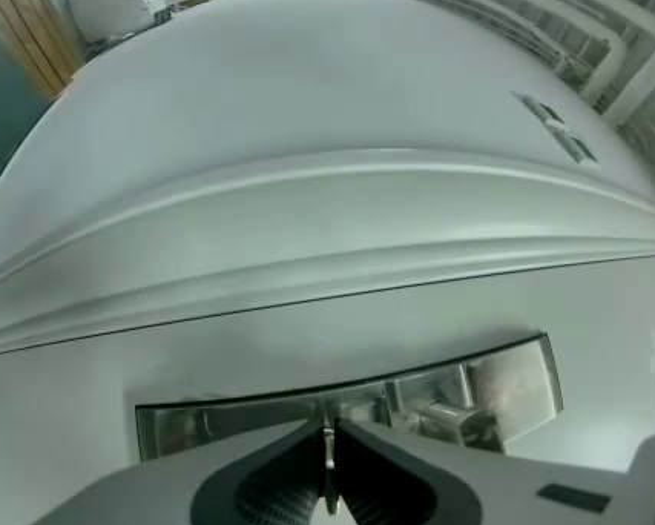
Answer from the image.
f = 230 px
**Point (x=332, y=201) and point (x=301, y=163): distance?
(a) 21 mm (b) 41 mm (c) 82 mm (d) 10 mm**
b

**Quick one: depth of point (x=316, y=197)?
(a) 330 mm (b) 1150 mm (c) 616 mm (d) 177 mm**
d

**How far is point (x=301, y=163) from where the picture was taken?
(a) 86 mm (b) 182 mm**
b

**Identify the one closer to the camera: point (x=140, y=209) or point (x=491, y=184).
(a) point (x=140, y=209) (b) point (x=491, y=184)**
a

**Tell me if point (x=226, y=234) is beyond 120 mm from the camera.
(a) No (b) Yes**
b

